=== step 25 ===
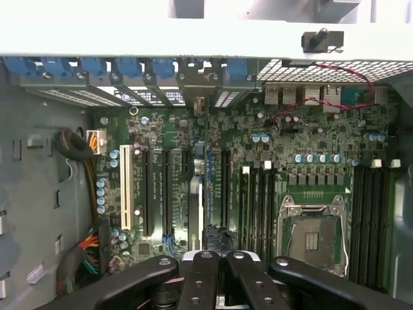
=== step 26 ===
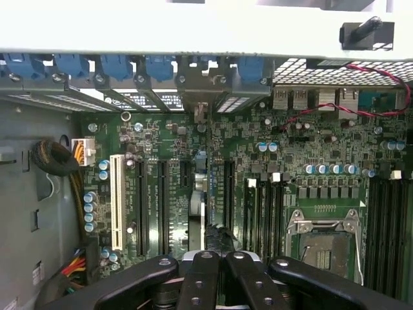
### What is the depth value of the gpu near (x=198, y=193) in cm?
17.8cm

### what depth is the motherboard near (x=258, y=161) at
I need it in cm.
24.1cm

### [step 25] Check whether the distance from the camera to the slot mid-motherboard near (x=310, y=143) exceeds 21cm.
Yes

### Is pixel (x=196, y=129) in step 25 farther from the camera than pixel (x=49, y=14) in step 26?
Yes

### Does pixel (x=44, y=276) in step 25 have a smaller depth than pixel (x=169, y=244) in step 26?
Yes

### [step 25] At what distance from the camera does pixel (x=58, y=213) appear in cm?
20.9cm

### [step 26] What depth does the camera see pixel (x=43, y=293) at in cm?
17.9cm

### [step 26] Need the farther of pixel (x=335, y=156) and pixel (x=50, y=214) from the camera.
Pixel (x=335, y=156)

